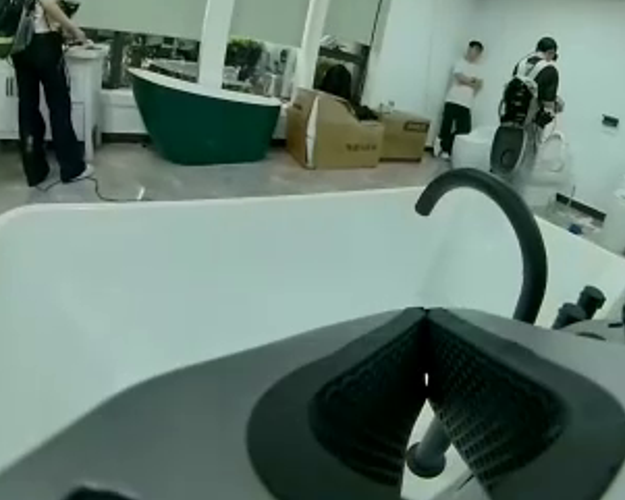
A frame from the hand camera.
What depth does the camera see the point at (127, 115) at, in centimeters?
About 252.1 cm.
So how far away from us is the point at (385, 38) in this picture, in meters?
2.848 m from the camera.
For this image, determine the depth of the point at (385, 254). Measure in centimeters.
Maybe 101.1 cm.
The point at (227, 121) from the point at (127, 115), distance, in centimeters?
approx 99.8 cm
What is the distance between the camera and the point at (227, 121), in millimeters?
Estimated at 2294 mm.
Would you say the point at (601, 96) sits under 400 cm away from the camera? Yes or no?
Yes
